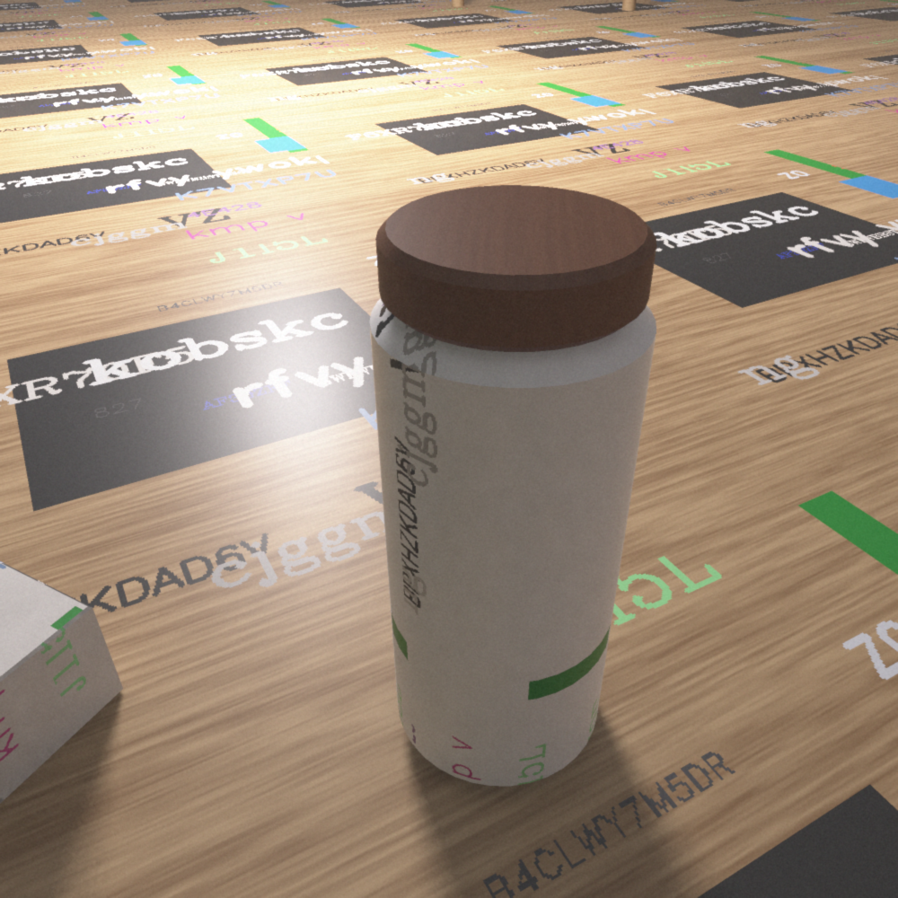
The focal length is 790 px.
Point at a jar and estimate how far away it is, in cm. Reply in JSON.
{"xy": [507, 462], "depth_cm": 15.5}
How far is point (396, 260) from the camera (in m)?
0.147
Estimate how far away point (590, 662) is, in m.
0.202
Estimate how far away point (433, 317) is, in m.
0.145
